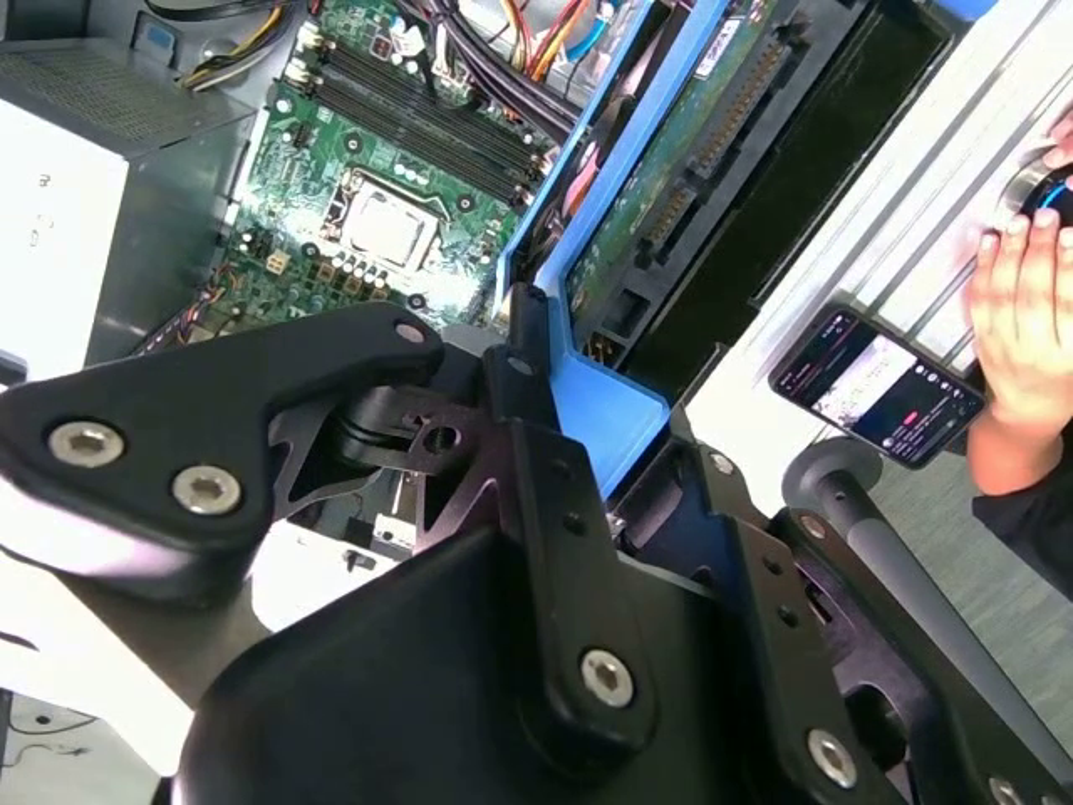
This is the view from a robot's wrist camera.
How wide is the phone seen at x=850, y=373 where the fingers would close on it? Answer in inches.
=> 3.0 inches
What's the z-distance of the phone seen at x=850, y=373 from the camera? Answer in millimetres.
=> 483 millimetres
